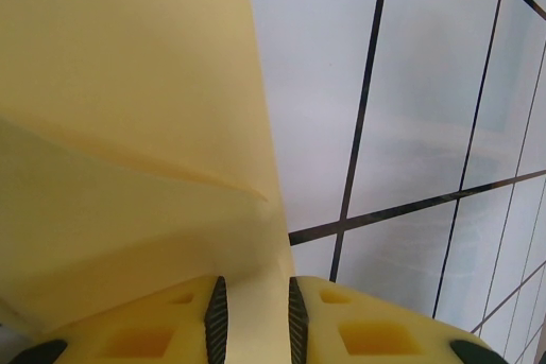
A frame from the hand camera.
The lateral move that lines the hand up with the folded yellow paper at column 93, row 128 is 0.027m to the left.
